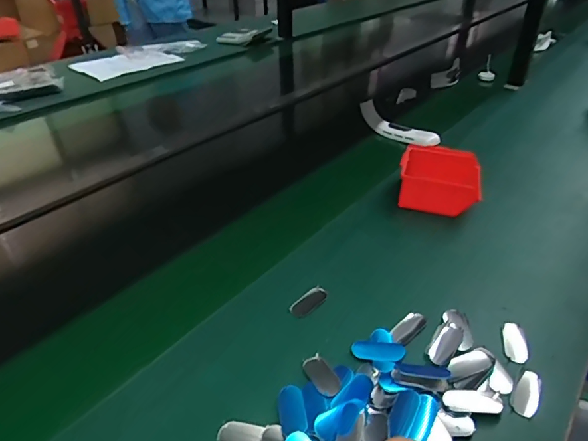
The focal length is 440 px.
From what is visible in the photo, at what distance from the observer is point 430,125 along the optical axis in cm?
134.1

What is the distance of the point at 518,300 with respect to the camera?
543 mm

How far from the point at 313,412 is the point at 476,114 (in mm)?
1032

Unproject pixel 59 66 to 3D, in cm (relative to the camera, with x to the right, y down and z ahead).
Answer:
(-66.8, -44.0, 128.8)

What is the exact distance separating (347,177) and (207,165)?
1.41 meters

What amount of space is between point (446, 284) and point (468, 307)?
0.131 ft

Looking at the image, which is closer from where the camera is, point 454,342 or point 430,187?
point 454,342

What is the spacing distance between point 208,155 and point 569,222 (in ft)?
6.19

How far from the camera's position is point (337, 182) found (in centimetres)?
108.5

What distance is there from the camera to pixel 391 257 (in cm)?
63.2

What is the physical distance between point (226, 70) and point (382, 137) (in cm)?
102.1

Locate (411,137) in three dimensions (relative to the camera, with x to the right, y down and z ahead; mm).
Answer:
(258, -181, 939)

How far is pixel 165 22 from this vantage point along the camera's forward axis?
2.51m

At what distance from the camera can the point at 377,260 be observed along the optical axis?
637mm

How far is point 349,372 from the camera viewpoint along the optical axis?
46.4 cm

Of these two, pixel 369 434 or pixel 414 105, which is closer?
pixel 369 434

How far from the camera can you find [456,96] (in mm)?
1217

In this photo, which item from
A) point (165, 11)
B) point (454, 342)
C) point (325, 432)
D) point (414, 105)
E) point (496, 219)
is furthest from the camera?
point (165, 11)

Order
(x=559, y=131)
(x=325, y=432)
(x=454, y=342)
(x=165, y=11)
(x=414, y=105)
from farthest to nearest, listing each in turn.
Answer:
(x=165, y=11), (x=414, y=105), (x=559, y=131), (x=454, y=342), (x=325, y=432)

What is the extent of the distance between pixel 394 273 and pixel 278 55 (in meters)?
1.24

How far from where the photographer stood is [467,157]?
2.383 feet

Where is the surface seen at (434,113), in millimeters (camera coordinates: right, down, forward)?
(428, -323, 1298)
